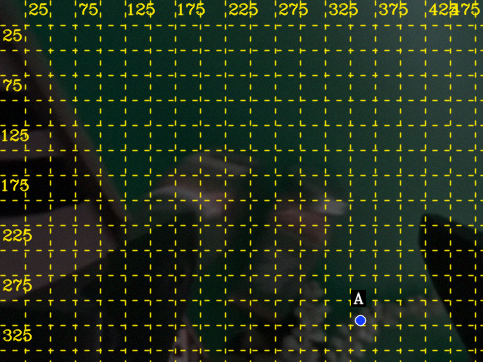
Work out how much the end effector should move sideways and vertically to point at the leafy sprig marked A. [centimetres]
Just 5.4 centimeters to the right and 16.2 centimeters down.
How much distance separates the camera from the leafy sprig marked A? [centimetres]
I'd say 28.5 centimeters.
